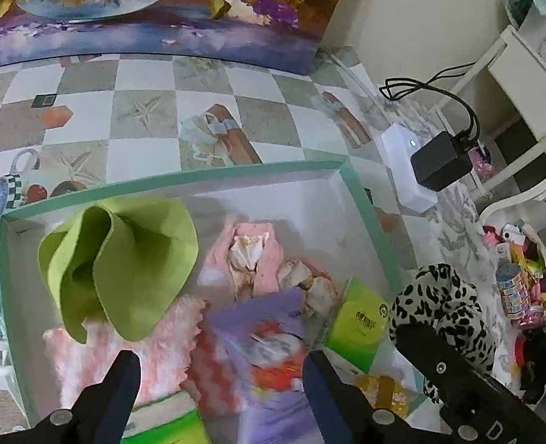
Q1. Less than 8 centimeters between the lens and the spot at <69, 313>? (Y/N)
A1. N

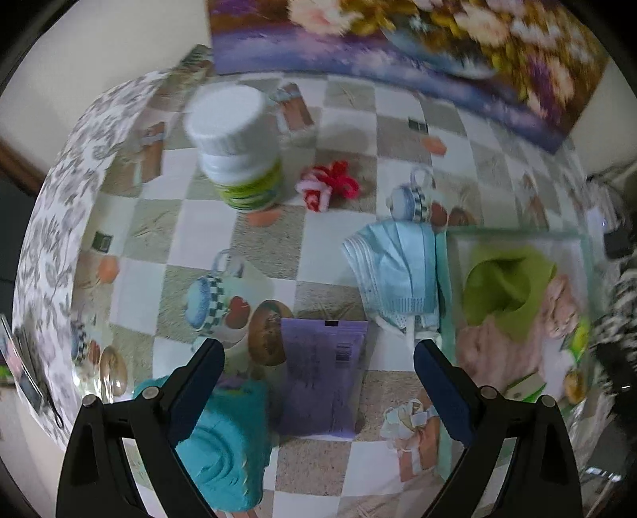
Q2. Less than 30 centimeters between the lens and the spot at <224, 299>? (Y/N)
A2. Y

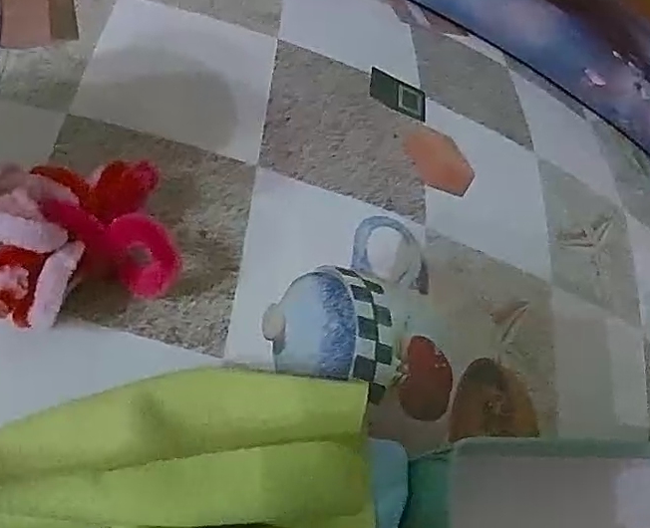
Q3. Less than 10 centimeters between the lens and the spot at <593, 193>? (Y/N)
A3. N

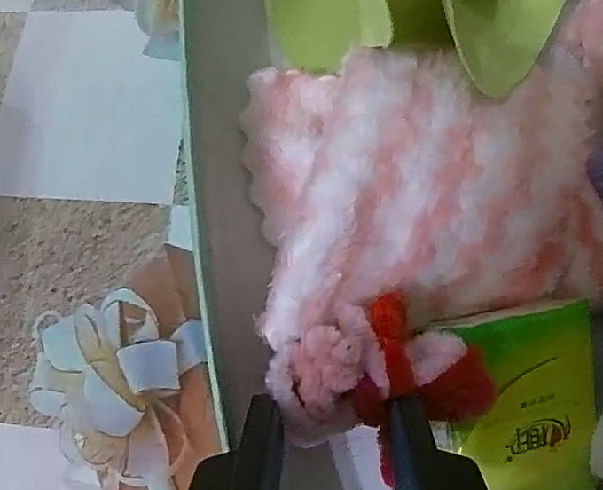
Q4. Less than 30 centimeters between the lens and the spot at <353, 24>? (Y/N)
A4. Y

